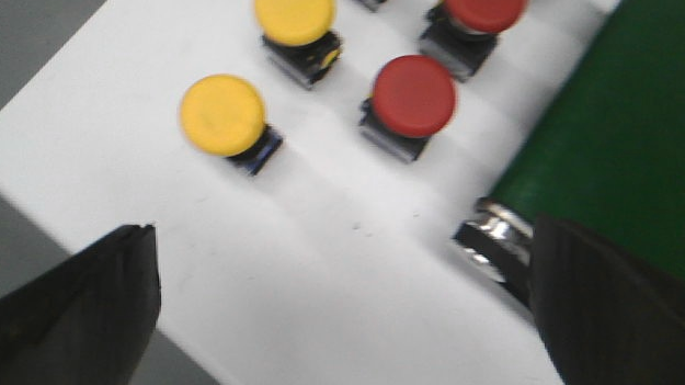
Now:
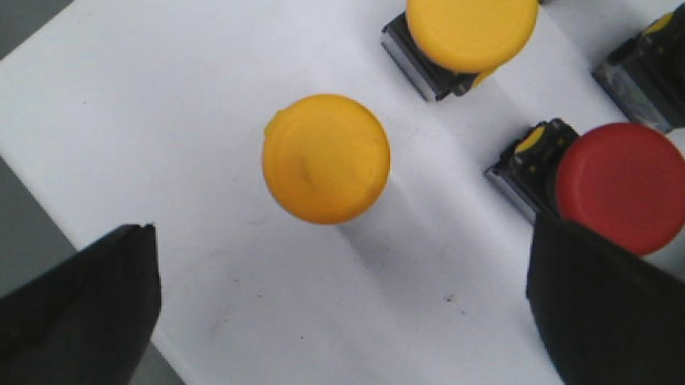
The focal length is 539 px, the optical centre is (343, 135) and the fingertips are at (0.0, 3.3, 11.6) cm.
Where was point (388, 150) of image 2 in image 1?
[261, 103]
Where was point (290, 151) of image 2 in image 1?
[197, 112]
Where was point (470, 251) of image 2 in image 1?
[363, 189]
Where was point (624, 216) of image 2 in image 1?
[415, 112]
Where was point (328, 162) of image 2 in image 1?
[223, 114]
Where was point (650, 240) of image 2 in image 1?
[433, 124]
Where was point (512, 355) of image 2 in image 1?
[412, 260]
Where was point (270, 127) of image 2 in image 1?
[182, 99]
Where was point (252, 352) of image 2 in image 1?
[215, 296]
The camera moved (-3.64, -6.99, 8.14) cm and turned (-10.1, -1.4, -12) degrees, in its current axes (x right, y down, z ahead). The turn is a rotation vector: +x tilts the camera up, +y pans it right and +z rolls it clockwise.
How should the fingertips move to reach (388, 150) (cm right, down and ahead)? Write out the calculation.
In image 1: (261, 103)
Lens distortion: small
Corrected for the turn = (261, 103) rotated by (10.1, 1.4, 12) degrees = (291, -9)
Disparity in y = -9 - 150 = -159 px
Pixels from centre = -9 - 135 = -144 px
Depth = (focal length * move down - pixels from centre * move ahead) / disparity = (539 * (-6.99) - (-144) * 8.14) / (-159) = (-3767.61 - (-1172.16)) / (-159) = -2595.45 / (-159) = 16.3 cm
Right of the camera = (x - centre x) * depth / focal length = (388 - 343) * 16.3 / 539 = 1.4 cm
Down from the camera = (y - centre y) * depth / focal length = (150 - 135) * 16.3 / 539 = 0.5 cm
From the fingertips = (right, down, depth) - fingertips = (1.4, 0.5, 16.3) - (0.0, 3.3, 11.6) = (1.4, -2.8, 4.7) cm
Is that point where the fingertips would close? no
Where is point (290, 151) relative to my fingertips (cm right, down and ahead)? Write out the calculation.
In image 1: (197, 112)
Lens distortion: small
Corrected for the turn = (197, 112) rotated by (10.1, 1.4, 12) degrees = (225, -13)
Disparity in y = -13 - 151 = -164 px
Pixels from centre = -13 - 135 = -148 px
Depth = (focal length * move down - pixels from centre * move ahead) / disparity = (539 * (-6.99) - (-148) * 8.14) / (-164) = (-3767.61 - (-1204.72)) / (-164) = -2562.89 / (-164) = 15.6 cm
Right of the camera = (x - centre x) * depth / focal length = (290 - 343) * 15.6 / 539 = -1.5 cm
Down from the camera = (y - centre y) * depth / focal length = (151 - 135) * 15.6 / 539 = 0.5 cm
From the fingertips = (right, down, depth) - fingertips = (-1.5, 0.5, 15.6) - (0.0, 3.3, 11.6) = (-1.5, -2.8, 4.0) cm
Is that point where the fingertips would close? no
